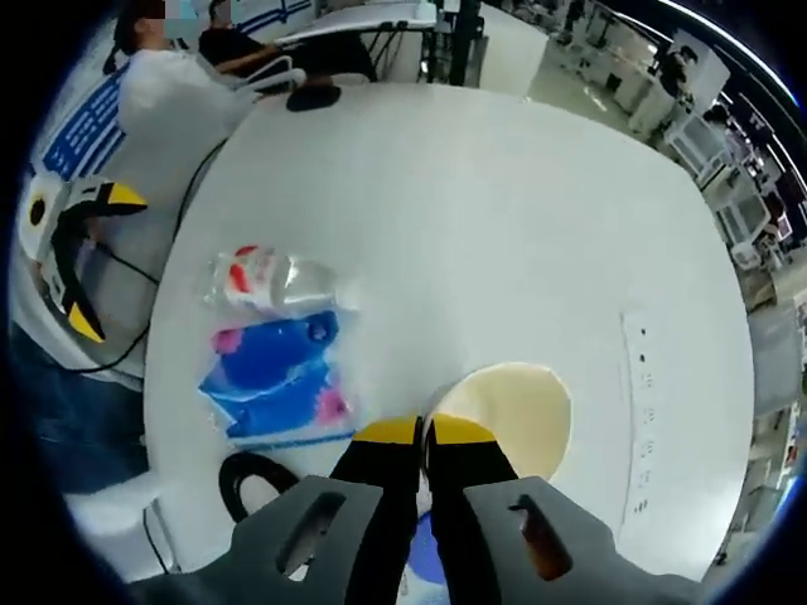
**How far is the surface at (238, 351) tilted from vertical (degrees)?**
85

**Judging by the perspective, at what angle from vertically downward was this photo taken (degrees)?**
20

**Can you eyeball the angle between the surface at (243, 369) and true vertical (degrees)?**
58

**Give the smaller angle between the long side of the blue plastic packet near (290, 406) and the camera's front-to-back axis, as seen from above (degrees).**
67

